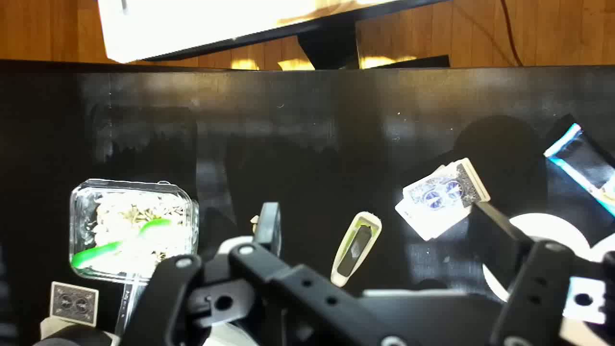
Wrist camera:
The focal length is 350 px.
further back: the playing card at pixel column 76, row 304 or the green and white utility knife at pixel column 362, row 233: playing card
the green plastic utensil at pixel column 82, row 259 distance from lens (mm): 503
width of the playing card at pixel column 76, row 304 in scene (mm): 65
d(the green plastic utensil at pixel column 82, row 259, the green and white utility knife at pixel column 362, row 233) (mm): 398
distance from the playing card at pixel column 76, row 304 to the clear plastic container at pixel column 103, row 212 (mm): 197
